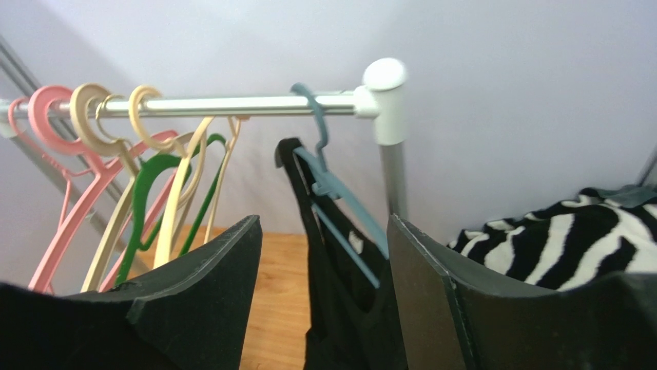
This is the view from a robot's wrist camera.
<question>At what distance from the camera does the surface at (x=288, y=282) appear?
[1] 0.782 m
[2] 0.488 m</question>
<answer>1</answer>
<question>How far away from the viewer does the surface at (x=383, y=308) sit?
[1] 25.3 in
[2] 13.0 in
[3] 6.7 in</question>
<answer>2</answer>
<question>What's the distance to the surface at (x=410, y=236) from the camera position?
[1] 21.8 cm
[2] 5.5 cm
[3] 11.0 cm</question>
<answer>3</answer>
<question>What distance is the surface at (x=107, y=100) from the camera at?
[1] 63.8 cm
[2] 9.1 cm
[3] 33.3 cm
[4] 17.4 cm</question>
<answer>3</answer>
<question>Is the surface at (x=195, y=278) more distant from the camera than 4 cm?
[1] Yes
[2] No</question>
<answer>1</answer>
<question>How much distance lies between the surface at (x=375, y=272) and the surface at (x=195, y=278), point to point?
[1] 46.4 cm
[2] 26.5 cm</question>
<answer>2</answer>
